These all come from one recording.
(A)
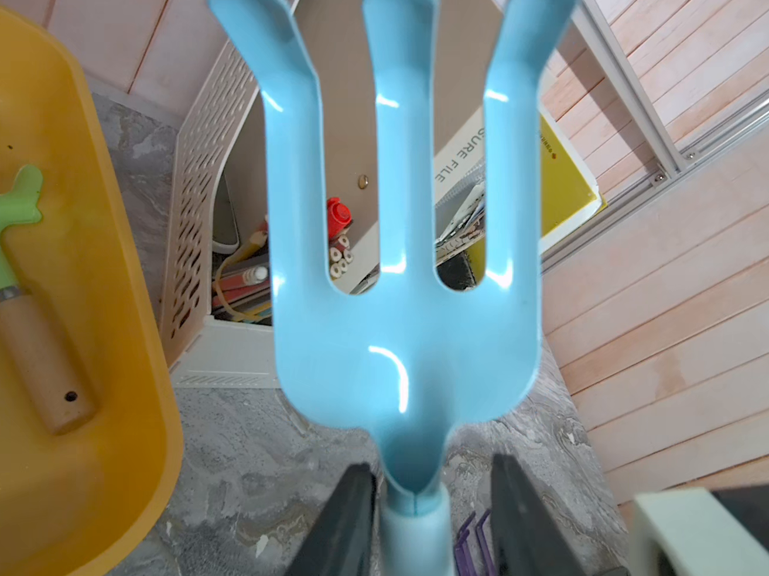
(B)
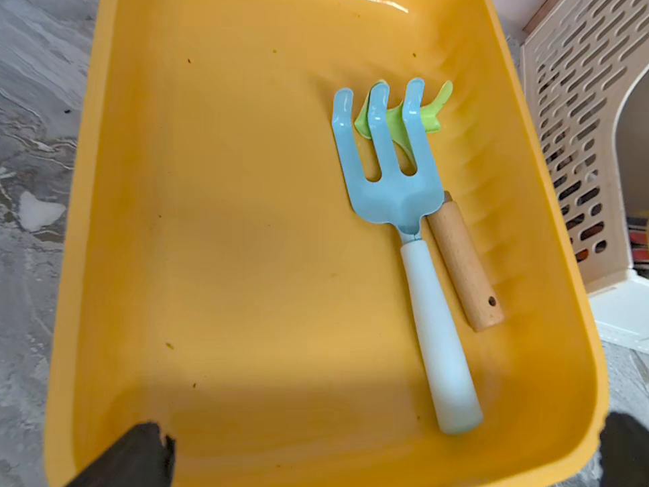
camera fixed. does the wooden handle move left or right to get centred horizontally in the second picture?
Left.
